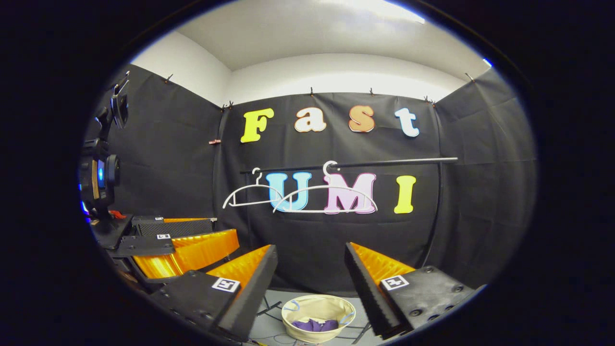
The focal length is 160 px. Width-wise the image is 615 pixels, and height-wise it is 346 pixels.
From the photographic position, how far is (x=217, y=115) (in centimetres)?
111.0

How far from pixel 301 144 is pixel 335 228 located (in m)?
0.69

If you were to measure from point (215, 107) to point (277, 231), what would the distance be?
4.313ft

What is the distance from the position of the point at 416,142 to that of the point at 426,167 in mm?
231

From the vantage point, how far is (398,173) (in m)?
0.93

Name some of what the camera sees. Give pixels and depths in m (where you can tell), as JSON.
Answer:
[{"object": "rail", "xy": [384, 163], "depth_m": 0.431}, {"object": "beige laundry hamper", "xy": [298, 307]}]

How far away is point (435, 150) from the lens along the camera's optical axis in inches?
34.65

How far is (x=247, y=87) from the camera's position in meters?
1.57

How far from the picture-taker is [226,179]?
110.2 cm

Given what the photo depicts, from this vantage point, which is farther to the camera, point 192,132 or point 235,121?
point 235,121

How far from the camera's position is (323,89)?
1.18m

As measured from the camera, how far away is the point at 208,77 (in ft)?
4.04

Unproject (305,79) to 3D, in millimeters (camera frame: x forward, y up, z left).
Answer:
(1454, 1284, 33)

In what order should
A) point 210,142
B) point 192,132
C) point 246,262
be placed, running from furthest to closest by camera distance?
1. point 210,142
2. point 192,132
3. point 246,262

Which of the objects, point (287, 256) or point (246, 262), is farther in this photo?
point (287, 256)

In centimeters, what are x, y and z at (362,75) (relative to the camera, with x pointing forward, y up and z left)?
(133.8, 133.8, -62.8)

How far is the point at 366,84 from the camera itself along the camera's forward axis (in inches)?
51.91

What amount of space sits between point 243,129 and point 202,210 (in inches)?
31.30
